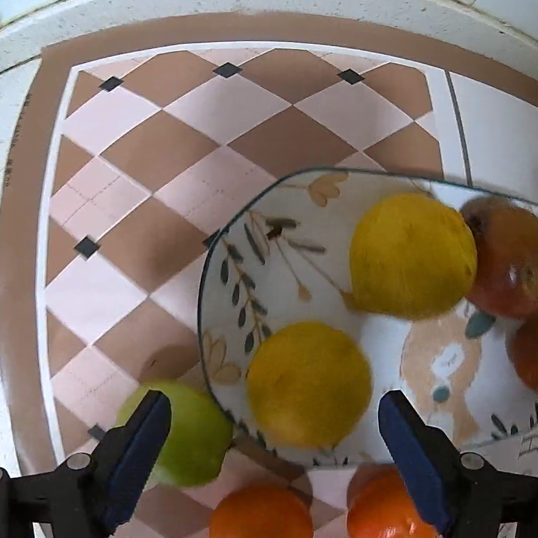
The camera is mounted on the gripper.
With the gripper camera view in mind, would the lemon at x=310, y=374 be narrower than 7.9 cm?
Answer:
Yep.
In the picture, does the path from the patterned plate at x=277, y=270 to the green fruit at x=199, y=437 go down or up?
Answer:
down
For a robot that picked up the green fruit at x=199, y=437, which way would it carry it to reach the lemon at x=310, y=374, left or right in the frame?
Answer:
right
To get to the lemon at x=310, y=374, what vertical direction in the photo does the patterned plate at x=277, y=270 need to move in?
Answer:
down
